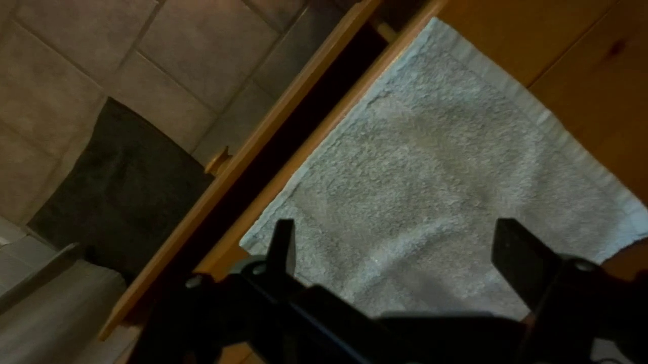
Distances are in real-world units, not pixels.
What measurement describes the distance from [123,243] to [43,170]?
1.180 feet

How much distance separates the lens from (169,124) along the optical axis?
3.931 feet

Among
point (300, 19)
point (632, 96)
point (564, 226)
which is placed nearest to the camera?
point (632, 96)

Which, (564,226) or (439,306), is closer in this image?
(564,226)

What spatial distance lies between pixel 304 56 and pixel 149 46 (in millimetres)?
469

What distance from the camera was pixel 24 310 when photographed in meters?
1.05

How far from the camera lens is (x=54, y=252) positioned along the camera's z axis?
133.7 centimetres

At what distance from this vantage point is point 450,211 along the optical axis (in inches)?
11.31

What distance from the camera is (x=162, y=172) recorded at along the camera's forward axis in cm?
124.9

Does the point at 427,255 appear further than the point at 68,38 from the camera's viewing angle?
No

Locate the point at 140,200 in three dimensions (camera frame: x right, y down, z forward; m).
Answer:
(-0.643, 0.056, 1.286)

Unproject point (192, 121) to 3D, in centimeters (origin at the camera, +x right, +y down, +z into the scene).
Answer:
(-43.0, -20.2, 119.2)

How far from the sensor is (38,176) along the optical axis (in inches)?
50.44

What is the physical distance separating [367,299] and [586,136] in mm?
209

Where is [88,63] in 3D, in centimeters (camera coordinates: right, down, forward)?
(-73.5, -37.4, 114.6)

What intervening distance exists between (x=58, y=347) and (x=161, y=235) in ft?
1.41

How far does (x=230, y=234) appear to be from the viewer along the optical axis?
31.4 centimetres

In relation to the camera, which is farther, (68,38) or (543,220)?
(68,38)

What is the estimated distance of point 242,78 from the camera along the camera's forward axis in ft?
3.74

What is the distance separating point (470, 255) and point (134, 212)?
127.6cm

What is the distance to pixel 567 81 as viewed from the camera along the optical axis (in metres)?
0.26

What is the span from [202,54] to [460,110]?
1.04 meters

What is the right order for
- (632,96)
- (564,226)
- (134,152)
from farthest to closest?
1. (134,152)
2. (564,226)
3. (632,96)
